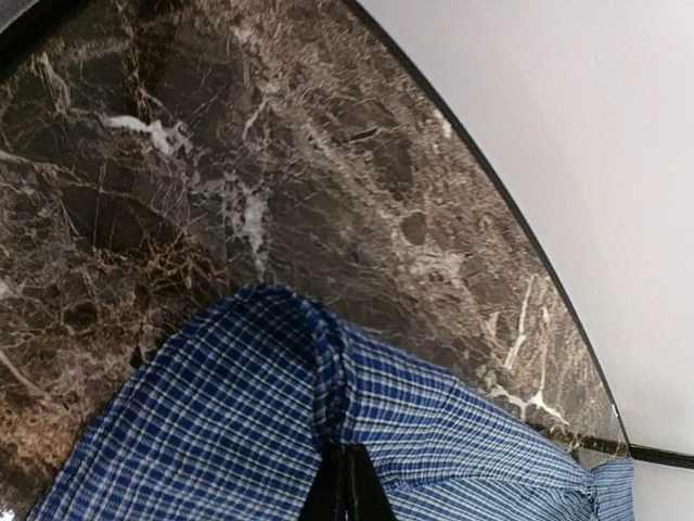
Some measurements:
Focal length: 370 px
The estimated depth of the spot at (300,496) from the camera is 126 mm.
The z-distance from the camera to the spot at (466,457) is 168 mm.
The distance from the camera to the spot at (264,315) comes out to 121 mm.
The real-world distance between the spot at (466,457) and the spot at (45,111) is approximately 234 mm.
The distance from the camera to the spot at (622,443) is 502 mm.
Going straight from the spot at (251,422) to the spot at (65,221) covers 90 mm.
